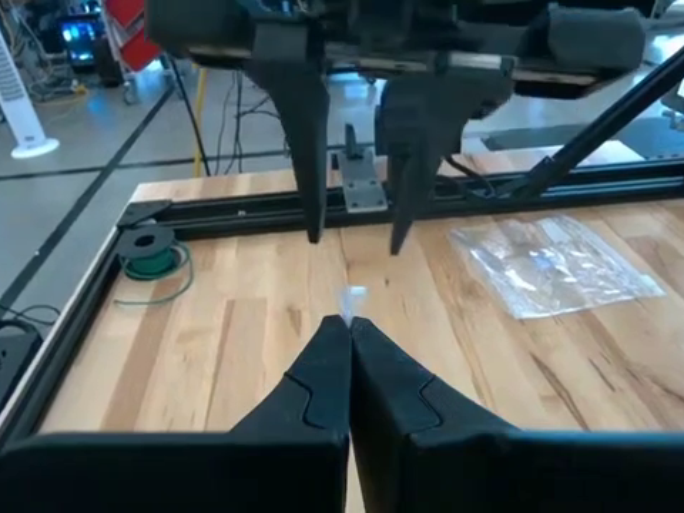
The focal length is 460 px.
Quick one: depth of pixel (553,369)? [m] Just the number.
0.394

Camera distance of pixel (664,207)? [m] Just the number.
0.588

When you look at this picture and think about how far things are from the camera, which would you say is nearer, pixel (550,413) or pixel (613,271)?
pixel (550,413)

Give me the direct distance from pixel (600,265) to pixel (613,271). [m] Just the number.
0.013

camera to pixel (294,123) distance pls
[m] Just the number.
0.191

